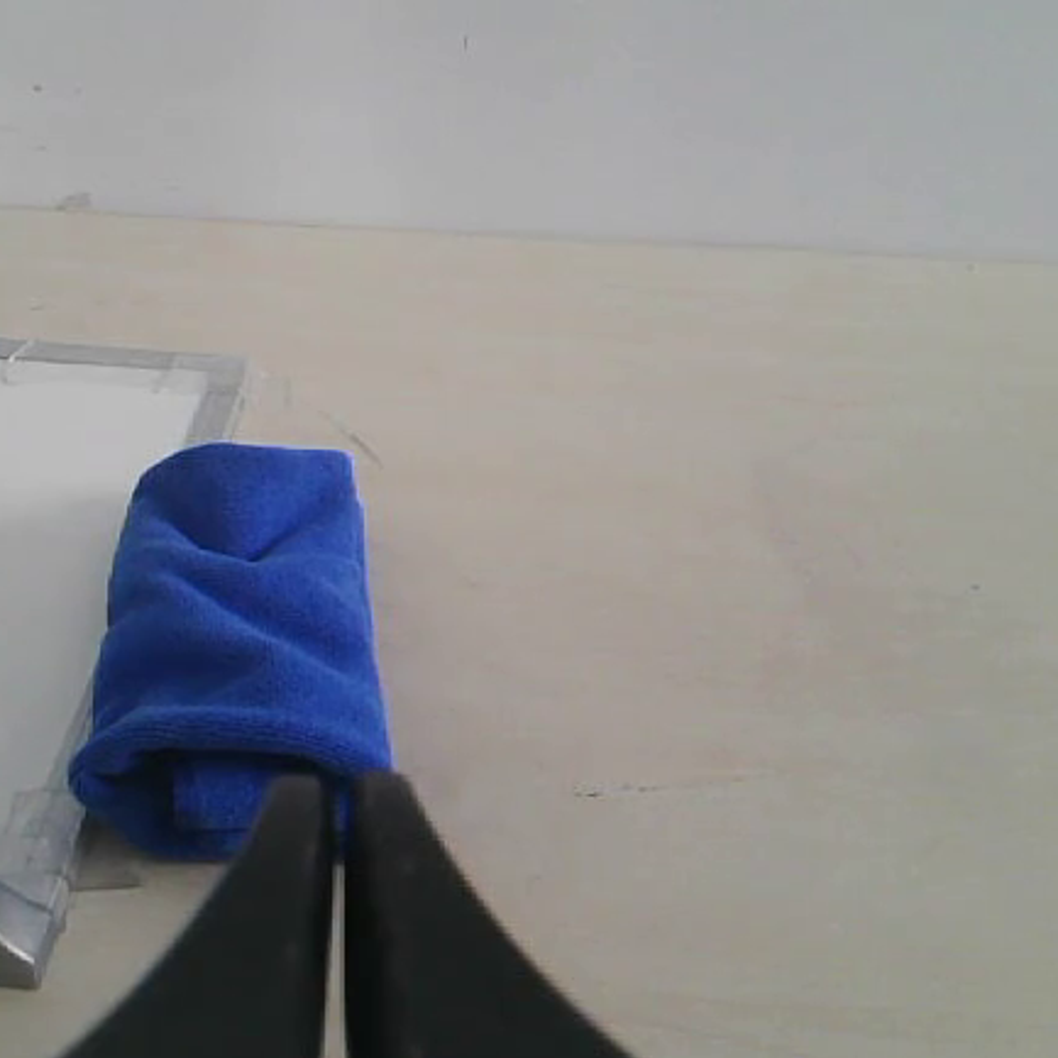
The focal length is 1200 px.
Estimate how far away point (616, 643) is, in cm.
39.1
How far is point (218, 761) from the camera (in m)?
0.301
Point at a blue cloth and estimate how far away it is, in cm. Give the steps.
Position in the image: (238, 678)
Edges: (101, 651), (372, 651)
Size in the image = 372 - 101 = 271 px
True size ≈ 7.3 cm
Depth = focal length · true size / size in the image = 1200 · 7.3 / 271 = 32.3 cm
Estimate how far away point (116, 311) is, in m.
0.578
